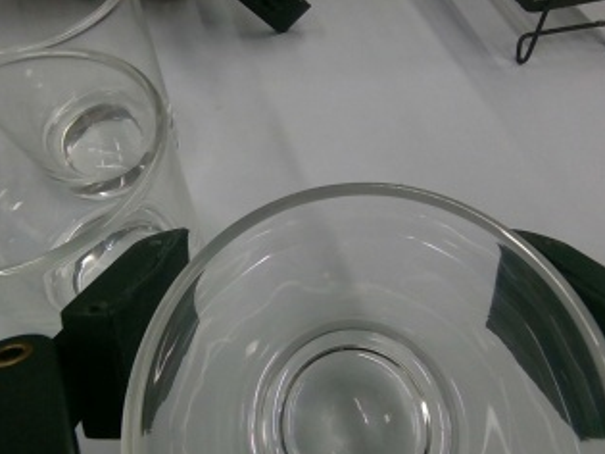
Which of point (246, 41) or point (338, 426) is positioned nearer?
point (338, 426)

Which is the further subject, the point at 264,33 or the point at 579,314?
the point at 264,33

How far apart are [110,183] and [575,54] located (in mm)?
272

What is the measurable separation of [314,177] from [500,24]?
0.558 ft

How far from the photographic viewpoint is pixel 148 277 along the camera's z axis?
0.07 meters

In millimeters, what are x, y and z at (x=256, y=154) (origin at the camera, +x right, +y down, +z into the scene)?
(-23, -36, 211)

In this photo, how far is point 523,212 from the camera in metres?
0.19

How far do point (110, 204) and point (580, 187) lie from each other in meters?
0.22

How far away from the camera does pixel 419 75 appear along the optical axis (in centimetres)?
23.9

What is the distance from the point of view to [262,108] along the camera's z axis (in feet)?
0.75

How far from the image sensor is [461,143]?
213 millimetres

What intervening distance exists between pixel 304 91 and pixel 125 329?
0.633ft

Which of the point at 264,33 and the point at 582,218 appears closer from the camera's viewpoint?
the point at 582,218

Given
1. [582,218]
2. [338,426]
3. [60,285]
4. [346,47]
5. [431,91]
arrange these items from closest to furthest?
[338,426]
[60,285]
[582,218]
[431,91]
[346,47]

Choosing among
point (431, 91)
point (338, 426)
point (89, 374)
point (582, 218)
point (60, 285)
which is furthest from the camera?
point (431, 91)

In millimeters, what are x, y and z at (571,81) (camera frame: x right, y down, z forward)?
(154, -83, 235)

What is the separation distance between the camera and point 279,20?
247 millimetres

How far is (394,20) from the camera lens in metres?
0.27

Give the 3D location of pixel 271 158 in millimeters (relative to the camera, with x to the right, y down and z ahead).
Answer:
(-15, -34, 210)

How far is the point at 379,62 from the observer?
24.5cm

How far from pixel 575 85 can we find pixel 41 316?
29.1cm

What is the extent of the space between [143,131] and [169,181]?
3.0 centimetres

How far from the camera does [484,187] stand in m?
0.20
